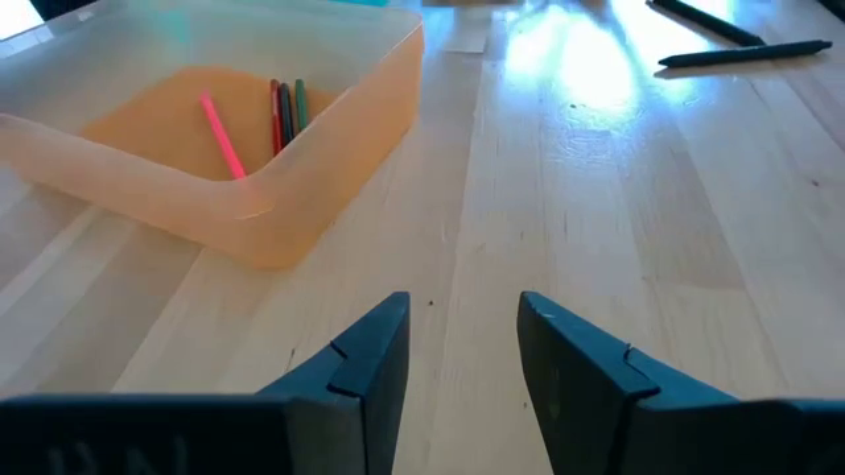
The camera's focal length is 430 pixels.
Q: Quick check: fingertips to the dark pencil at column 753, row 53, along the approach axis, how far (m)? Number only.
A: 0.285
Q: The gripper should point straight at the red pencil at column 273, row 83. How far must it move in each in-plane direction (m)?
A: left: 0.137, up: 0.059
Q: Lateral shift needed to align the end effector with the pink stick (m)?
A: left: 0.148
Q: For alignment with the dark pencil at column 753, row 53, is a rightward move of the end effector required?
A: yes
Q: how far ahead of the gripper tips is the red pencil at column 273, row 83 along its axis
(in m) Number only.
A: 0.278
